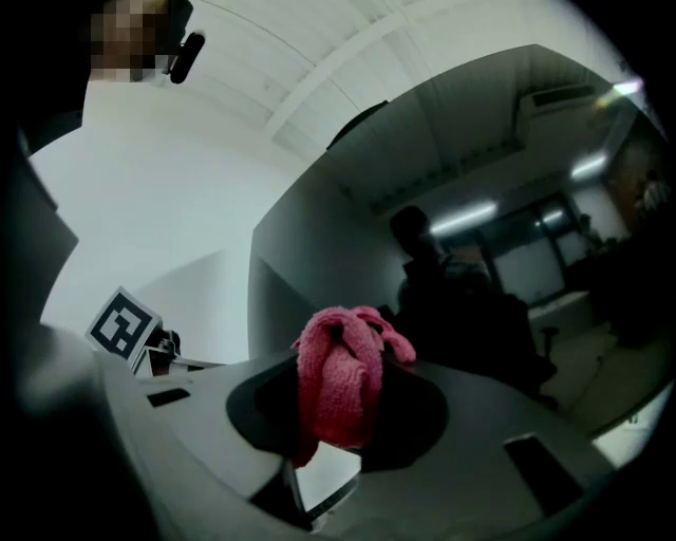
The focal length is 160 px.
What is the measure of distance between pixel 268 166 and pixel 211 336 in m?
1.168

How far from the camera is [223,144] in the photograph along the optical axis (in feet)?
2.485

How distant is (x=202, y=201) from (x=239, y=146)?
0.586 m

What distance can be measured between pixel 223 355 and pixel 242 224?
25.19 inches

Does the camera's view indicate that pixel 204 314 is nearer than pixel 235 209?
Yes

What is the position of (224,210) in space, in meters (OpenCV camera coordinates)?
(-0.598, -0.305, 0.703)

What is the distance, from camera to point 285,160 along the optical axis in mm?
1206

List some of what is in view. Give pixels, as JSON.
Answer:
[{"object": "dark screen", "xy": [474, 211]}, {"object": "cloth", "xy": [339, 379]}]

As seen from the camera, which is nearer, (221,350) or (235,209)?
(221,350)

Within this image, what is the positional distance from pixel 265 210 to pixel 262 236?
16.08 inches

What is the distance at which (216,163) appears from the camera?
70.3 cm

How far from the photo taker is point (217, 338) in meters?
0.521

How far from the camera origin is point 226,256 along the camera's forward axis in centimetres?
65.6

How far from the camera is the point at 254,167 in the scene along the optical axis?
921 mm

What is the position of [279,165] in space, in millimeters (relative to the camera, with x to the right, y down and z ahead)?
(-488, -847, 1127)

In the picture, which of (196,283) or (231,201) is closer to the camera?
(196,283)

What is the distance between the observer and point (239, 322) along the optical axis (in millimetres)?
616

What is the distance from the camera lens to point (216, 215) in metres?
0.662
